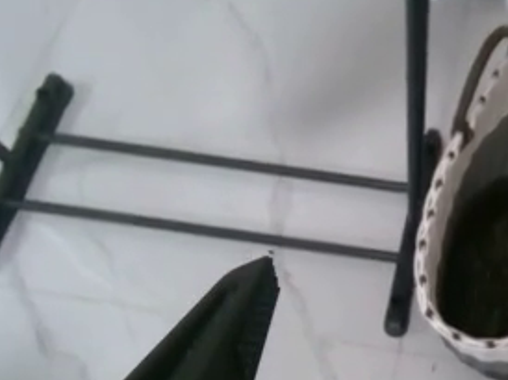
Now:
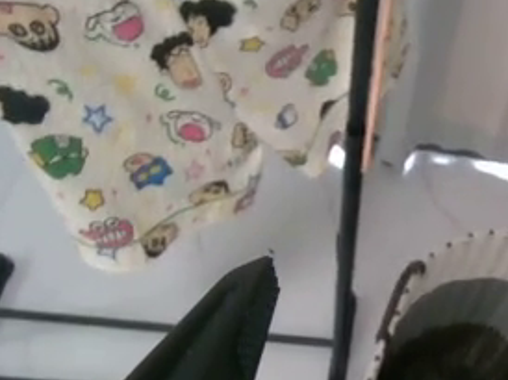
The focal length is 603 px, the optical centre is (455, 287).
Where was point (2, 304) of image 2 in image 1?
[61, 130]
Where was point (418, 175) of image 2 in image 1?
out of view
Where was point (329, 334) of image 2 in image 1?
[402, 178]
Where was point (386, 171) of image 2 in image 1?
[487, 0]
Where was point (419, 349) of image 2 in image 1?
out of view
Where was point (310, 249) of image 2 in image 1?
[392, 84]
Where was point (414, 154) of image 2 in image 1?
out of view
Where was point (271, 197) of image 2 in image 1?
[351, 25]
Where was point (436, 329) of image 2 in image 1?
out of view
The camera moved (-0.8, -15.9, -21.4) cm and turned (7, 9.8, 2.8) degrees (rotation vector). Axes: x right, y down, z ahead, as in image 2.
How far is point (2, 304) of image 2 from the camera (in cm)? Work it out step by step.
Match in image 1: (61, 130)
Lens distortion: too large to triangulate
Depth by eye ≈ 122.0 cm
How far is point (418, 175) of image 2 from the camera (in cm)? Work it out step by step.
Match in image 1: out of view, so can't triangulate
Depth by eye ≈ 160.4 cm
